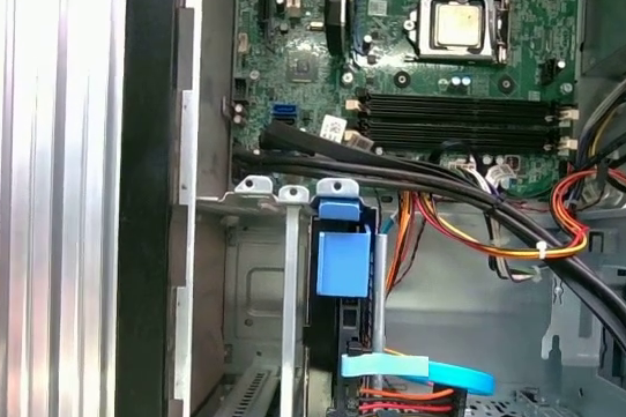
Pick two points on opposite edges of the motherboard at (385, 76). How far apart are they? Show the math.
Real size ≈ 24.4 cm
Opposite edges: (234, 72), (574, 82)
Size in pixels = √((574 - 234)² + (82 - 72)²) = 340 px
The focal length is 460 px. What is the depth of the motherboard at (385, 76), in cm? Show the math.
Distance from the camera = focal length · real size / size in pixels = 460 · 24.4 / 340 = 33.0 cm
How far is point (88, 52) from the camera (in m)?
0.342
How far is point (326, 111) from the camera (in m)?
0.325
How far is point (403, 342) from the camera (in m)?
0.346
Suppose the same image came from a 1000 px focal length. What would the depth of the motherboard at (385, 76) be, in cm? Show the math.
Distance from the camera = focal length · real size / size in pixels = 1000 · 24.4 / 340 = 71.8 cm
